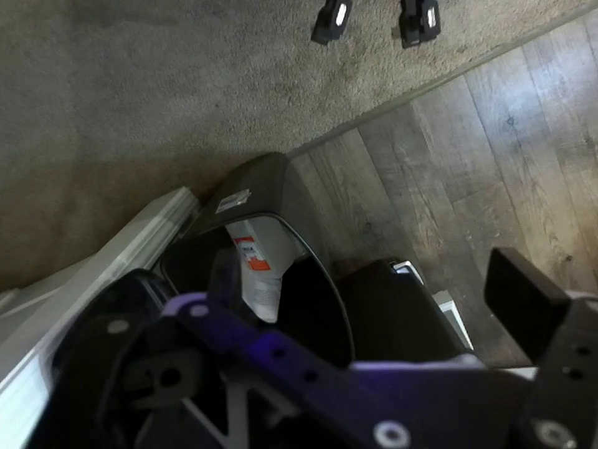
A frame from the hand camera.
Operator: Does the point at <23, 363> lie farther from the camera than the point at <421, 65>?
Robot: nope
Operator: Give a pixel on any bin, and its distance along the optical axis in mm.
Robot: <260, 180>, 951 millimeters
